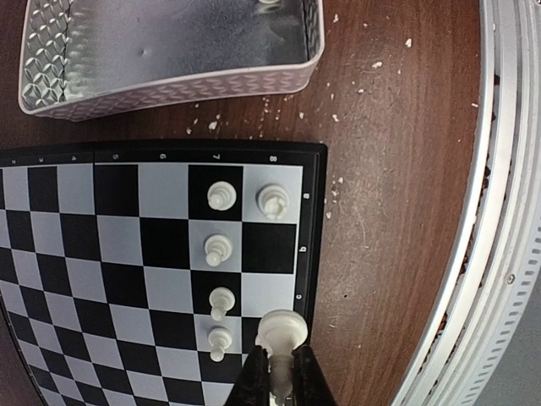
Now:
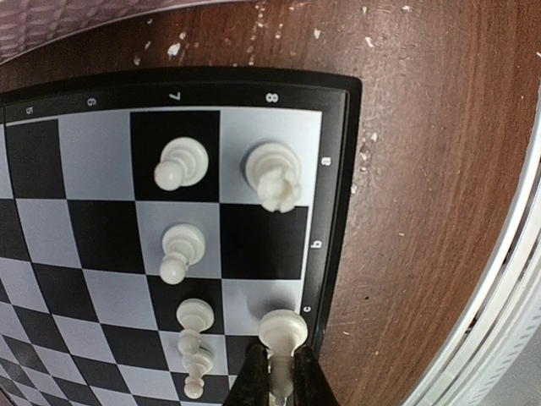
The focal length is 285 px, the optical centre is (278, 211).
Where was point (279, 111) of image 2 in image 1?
[277, 166]
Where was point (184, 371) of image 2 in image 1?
[209, 349]
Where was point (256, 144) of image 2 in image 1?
[264, 185]
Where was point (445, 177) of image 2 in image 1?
[396, 205]
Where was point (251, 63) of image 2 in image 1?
[261, 135]
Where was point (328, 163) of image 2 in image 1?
[307, 197]
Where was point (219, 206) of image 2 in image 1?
[241, 224]
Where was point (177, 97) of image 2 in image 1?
[218, 157]
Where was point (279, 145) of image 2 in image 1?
[277, 186]
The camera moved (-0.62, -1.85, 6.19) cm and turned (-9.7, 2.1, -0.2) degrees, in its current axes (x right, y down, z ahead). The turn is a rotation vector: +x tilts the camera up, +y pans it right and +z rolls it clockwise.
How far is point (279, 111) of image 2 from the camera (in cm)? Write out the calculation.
Same point in image 1: (277, 166)
Lens distortion: small
Without the rotation = (277, 166) rotated by (9.7, -2.1, 0.2) degrees = (267, 115)
Shift in x = 267 − 279 = -12 px
Pixels from centre = 267 − 278 = -11 px
Depth = (focal length × move right − pixels from centre × move ahead) ÷ shift = (285 × (-0.62) − (-11) × 6.19) ÷ (-12) = (-176.7 − (-68.09)) ÷ (-12) = -108.61 ÷ (-12) = 9.1 cm
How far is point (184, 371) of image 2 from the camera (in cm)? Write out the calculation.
Same point in image 1: (209, 349)
Lens distortion: too large to triangulate
Estimated depth ≈ 12.7 cm
